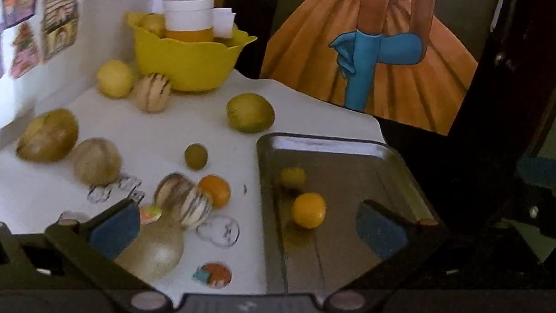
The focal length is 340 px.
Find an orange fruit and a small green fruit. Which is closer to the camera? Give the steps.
Orange fruit: pixel (309, 206), depth ≈ 31.7 cm
Small green fruit: pixel (251, 113), depth ≈ 46.1 cm
Depths: 31.7 < 46.1
Answer: orange fruit
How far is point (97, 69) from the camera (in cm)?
49.4
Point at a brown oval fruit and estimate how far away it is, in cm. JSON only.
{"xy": [50, 136], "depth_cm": 30.1}
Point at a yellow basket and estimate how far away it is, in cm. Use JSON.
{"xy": [193, 66], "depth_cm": 50.1}
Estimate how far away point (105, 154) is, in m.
0.302
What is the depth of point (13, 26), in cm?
27.0
